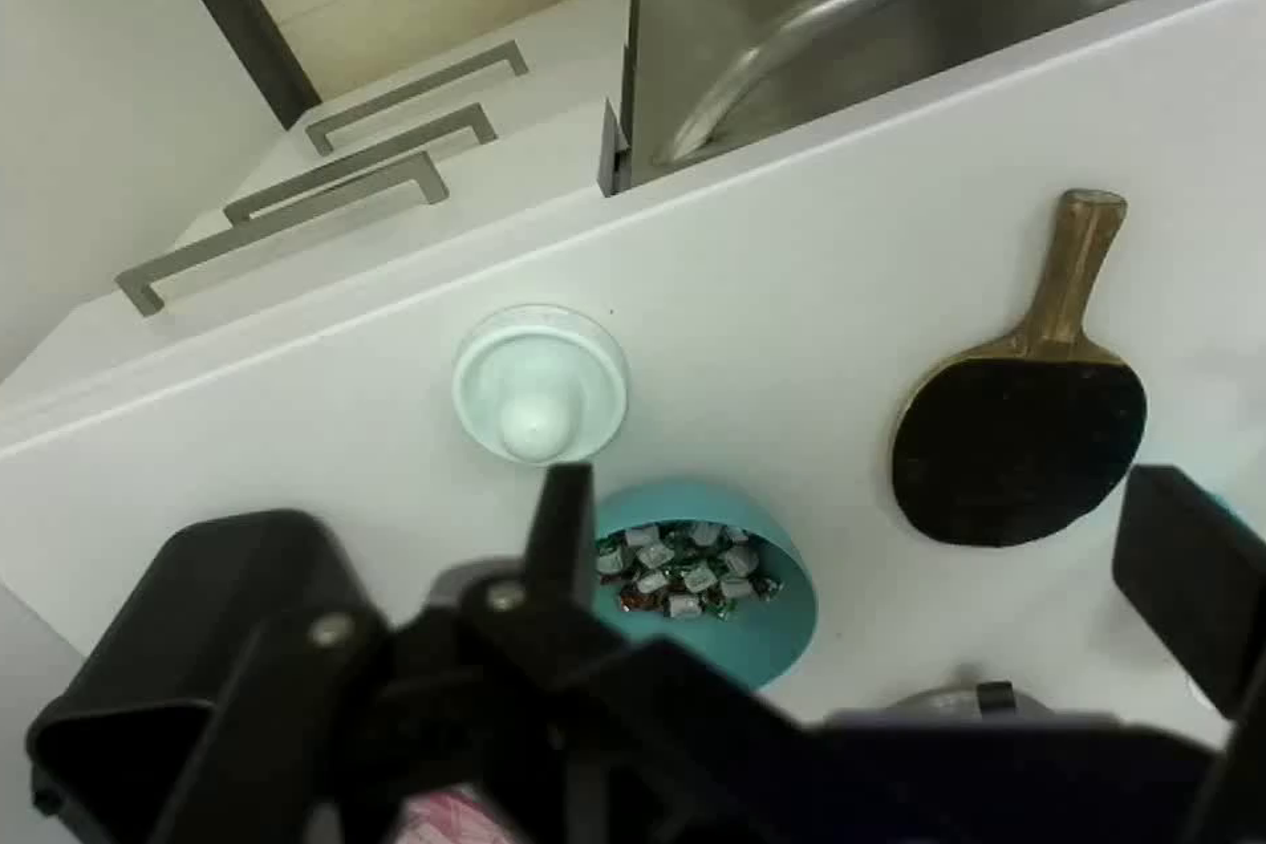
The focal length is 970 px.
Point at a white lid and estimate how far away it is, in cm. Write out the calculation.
Pixel: (542, 386)
Endpoints: (453, 386), (627, 386)
Span in pixels = 627 - 453 = 174 px
Real span ~ 9.9 cm
Distance = focal length * real span / span in pixels = 970 * 9.9 / 174 = 55.2 cm
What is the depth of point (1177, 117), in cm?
50.6
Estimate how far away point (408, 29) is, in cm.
134.0
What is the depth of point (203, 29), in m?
1.193
